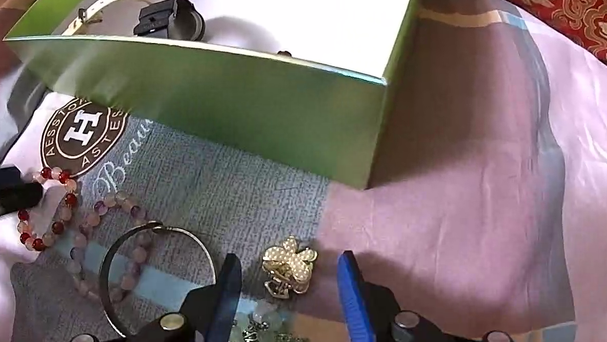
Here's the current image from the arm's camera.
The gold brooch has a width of 0.02 m.
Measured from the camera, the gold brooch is 0.12 m away.
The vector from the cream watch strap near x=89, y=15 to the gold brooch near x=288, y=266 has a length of 0.19 m.
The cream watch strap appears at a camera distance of 0.14 m.
